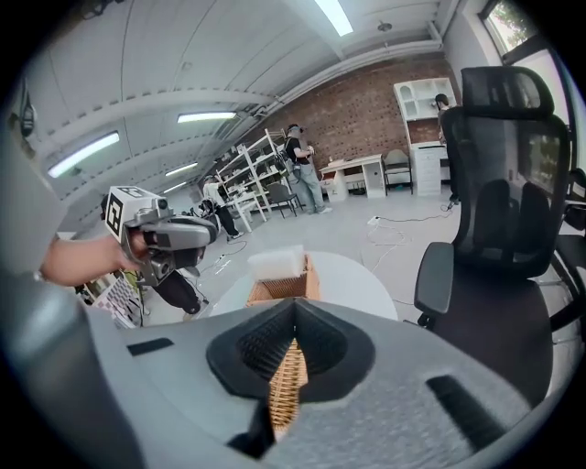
Operator: How much more remote from the camera is the spot at pixel (210,165) than the box @ (286,288)?
Robot: approximately 4.87 metres
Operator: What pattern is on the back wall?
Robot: Reddish-brown brickwork
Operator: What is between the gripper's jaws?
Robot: A tan woven piece
Operator: Report the depth value at the spot at pixel (300,180).
Robot: approximately 2.48 metres
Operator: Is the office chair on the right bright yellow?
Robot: No, the office chair is black.
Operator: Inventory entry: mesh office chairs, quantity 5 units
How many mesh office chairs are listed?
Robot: The inventory entry lists 5 units.
